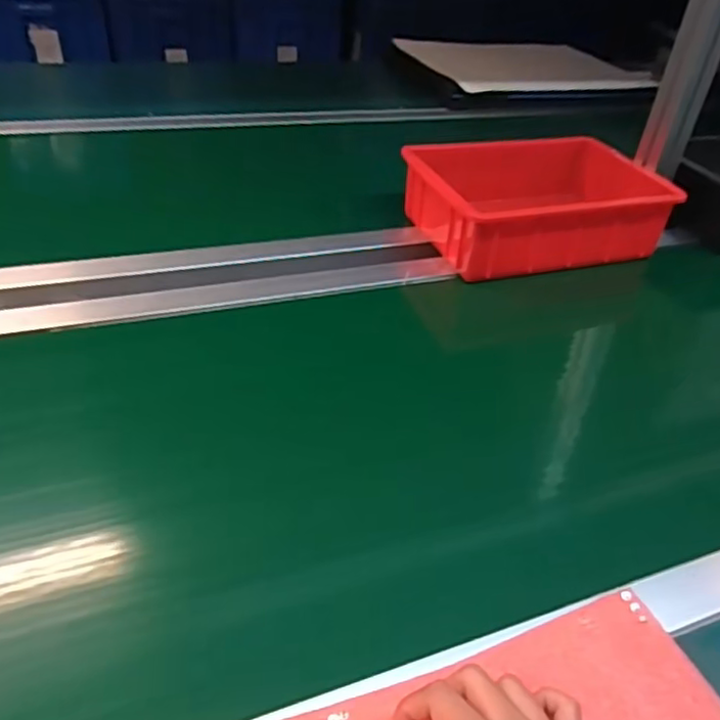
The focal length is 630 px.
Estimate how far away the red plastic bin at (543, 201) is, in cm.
80.8
